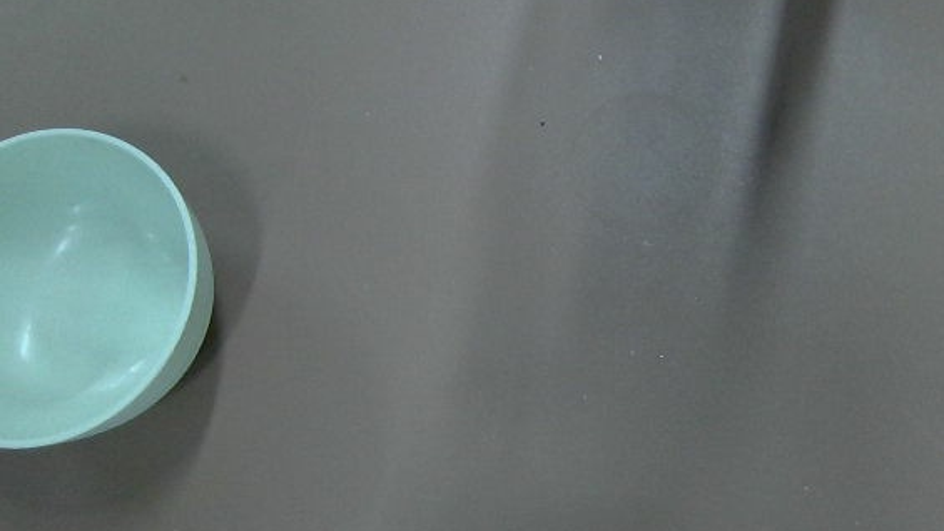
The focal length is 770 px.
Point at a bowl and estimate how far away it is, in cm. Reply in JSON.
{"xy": [106, 262], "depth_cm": 36.5}
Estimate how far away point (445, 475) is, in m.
0.340
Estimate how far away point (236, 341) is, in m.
0.360
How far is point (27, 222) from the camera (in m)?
0.355
